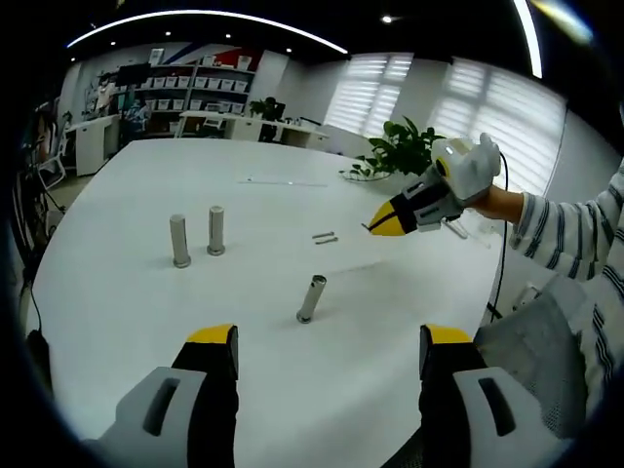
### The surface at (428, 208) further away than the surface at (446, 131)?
no

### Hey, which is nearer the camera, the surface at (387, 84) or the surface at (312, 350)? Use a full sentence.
Looking at the surface at (387, 84) and the surface at (312, 350), the camera sits closer to the surface at (312, 350).

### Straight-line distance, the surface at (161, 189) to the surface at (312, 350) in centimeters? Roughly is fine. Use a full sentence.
Measured point to point, the surface at (161, 189) and the surface at (312, 350) are 43 cm apart.

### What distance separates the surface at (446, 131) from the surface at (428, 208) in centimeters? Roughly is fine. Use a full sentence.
In the real scene, the surface at (446, 131) and the surface at (428, 208) are separated by 265 cm, point to point.

